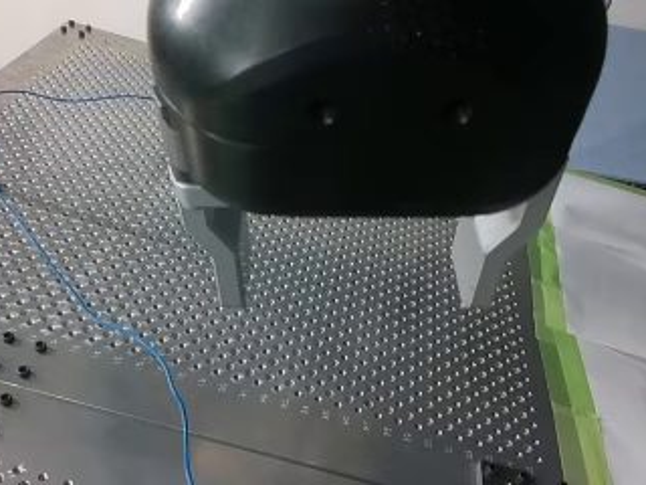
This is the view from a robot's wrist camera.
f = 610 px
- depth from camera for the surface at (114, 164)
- 30.9 inches
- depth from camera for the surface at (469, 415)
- 24.1 inches
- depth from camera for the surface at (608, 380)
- 27.6 inches
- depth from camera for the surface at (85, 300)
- 23.8 inches
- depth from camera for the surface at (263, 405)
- 22.1 inches
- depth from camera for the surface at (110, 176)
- 30.1 inches
